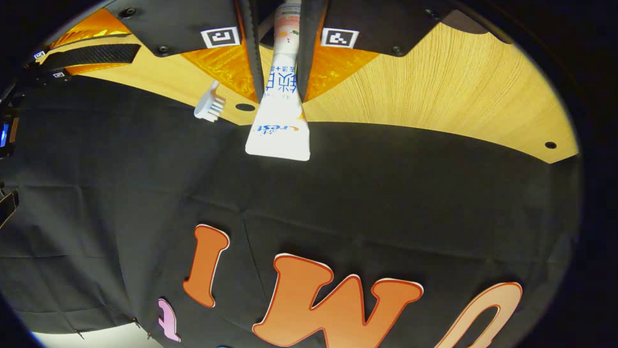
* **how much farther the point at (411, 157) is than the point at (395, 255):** 7.1 centimetres
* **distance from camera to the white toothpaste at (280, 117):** 13.1 centimetres
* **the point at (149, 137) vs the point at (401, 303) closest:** the point at (401, 303)
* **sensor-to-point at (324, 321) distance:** 38.0 centimetres
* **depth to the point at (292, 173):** 56.5 centimetres
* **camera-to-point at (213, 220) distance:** 60.2 centimetres
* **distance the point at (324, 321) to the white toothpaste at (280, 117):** 52.2 centimetres
